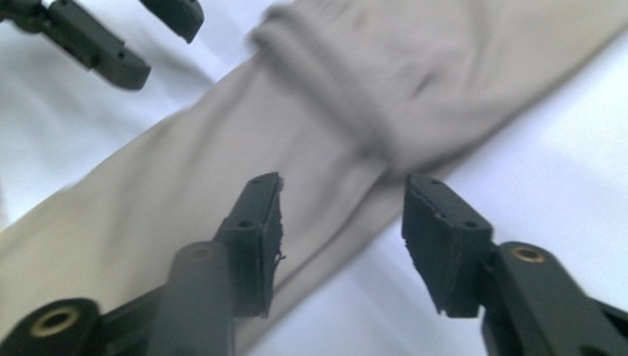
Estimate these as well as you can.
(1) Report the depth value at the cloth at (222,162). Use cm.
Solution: ~16.4cm
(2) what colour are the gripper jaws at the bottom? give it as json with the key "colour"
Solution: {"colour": "black"}
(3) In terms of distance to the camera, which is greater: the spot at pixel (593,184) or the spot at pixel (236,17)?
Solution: the spot at pixel (236,17)
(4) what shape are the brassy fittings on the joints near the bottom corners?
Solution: they're round, like little rings.
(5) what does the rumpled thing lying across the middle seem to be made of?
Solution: it looks like it's made of soft fabric.
